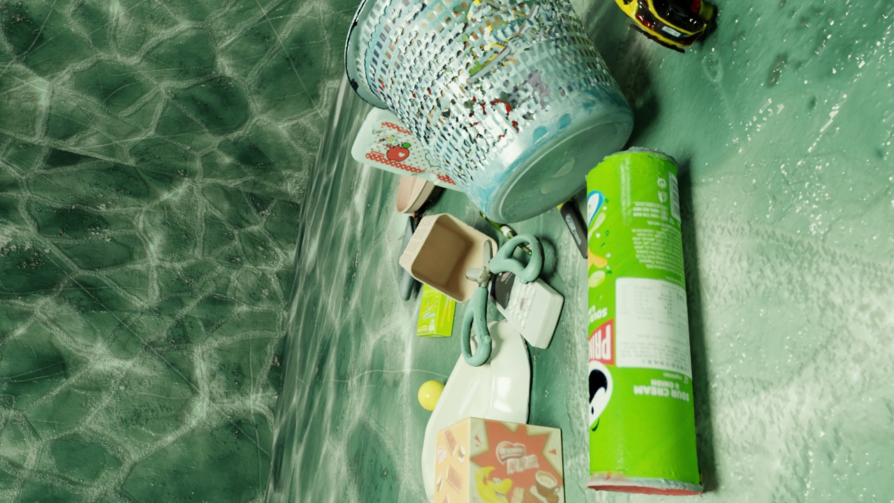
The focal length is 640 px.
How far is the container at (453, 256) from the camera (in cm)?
83.6
